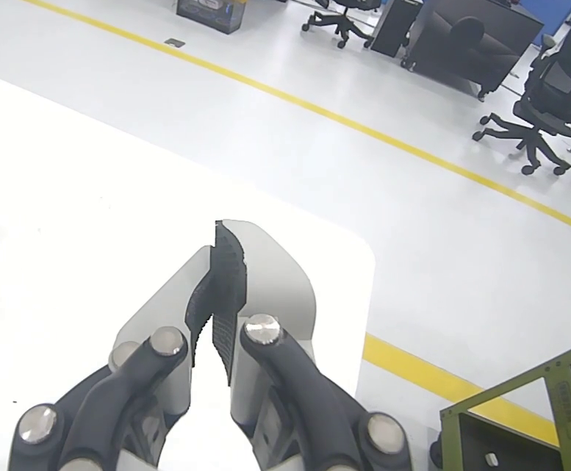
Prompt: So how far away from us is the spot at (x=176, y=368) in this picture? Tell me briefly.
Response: Somewhere near 0.08m.

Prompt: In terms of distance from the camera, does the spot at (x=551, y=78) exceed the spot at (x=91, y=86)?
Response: Yes.

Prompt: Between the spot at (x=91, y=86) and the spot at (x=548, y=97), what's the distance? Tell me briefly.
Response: Somewhere around 2.77m.

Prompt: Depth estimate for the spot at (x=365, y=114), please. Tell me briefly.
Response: Its depth is about 2.43m.

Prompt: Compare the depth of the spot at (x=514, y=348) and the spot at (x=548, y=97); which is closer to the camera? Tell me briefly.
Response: The spot at (x=514, y=348) sits closer.

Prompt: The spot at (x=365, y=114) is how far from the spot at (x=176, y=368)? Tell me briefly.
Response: About 2.54m apart.

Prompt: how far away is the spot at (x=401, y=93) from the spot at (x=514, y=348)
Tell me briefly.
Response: ~2.10m

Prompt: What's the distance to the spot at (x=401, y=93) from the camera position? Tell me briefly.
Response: About 2.90m from the camera.

